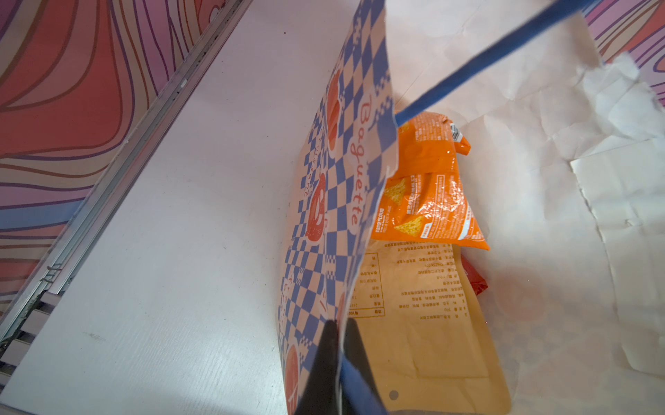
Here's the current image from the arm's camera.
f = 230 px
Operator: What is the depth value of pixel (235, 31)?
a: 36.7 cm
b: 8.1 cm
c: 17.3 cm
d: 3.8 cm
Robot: a
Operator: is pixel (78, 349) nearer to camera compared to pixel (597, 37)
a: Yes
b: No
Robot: a
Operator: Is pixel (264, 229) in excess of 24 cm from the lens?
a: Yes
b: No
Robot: a
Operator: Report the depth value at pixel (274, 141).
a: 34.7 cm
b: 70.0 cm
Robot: a
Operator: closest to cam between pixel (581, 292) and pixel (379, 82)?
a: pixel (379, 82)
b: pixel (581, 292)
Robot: a
